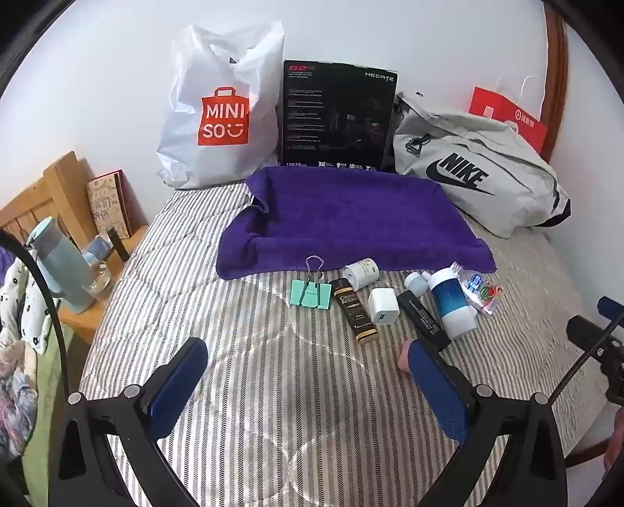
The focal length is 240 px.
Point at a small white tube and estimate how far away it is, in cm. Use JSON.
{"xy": [360, 272], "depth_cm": 25.3}
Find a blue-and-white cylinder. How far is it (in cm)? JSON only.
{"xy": [454, 302], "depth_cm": 21.5}
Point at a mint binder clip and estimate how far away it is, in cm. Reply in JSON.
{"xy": [311, 295], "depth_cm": 24.9}
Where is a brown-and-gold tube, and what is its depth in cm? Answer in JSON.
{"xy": [355, 312], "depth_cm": 23.7}
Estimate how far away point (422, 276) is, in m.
0.257
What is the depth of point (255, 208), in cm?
30.1
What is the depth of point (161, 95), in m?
0.381
